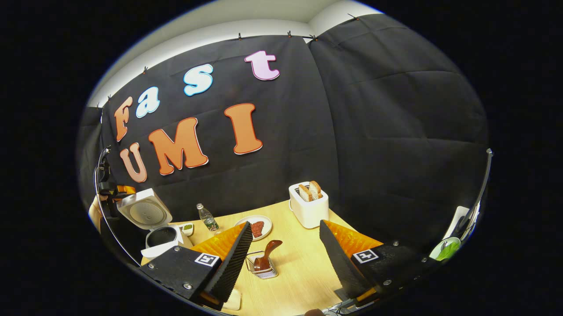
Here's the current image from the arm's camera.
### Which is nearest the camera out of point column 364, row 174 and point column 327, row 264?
Point column 327, row 264

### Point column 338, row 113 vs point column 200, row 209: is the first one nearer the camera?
No

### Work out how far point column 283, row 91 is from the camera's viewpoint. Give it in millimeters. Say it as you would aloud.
Seven hundred forty-six millimetres

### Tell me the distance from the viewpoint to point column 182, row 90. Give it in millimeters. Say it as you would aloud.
Five hundred sixty-two millimetres

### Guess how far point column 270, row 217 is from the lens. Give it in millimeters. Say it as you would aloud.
Six hundred ninety-seven millimetres

